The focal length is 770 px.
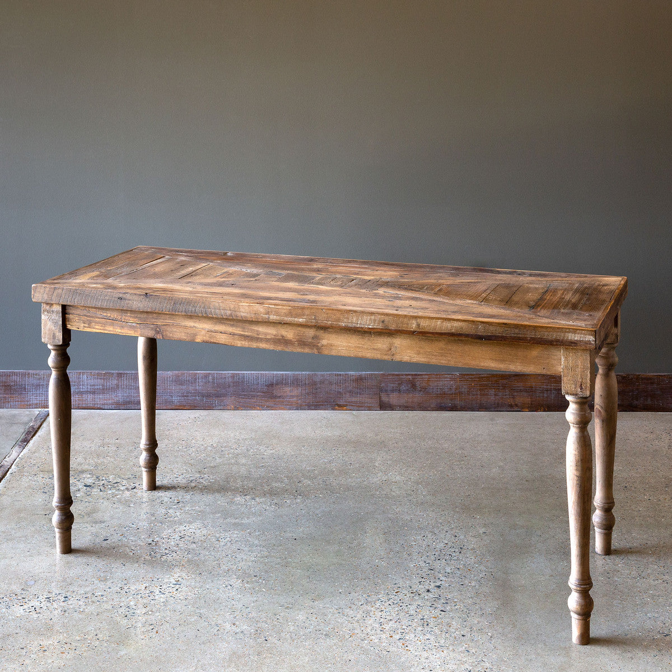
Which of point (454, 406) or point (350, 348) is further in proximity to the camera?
point (454, 406)

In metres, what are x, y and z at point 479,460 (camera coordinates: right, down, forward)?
(0.57, 0.49, 3.05)

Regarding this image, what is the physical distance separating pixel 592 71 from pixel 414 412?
1709mm

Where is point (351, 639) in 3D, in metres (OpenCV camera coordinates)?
(0.04, 0.76, 1.95)

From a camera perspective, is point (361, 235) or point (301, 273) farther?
point (361, 235)

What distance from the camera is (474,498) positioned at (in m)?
2.71

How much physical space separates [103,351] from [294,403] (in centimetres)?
95

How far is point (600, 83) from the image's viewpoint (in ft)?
11.1

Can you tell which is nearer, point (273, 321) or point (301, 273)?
point (273, 321)

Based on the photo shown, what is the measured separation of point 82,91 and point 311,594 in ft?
8.31

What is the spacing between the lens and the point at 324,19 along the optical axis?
342cm

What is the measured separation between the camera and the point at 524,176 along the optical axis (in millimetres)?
3502

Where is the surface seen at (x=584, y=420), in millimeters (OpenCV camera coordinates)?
(581, 198, 1808)

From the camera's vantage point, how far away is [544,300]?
2018 millimetres

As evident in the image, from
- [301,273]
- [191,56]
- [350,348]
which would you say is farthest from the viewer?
[191,56]

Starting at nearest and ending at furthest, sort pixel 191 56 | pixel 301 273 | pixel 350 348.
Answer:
pixel 350 348, pixel 301 273, pixel 191 56

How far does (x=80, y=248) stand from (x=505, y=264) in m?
1.98

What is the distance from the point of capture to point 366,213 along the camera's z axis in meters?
3.58

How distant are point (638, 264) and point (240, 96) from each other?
6.44 ft

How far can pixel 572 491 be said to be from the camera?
186 centimetres

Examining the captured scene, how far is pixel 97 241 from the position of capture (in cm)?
362

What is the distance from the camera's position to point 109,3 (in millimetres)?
3439

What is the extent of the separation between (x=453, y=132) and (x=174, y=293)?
186 centimetres
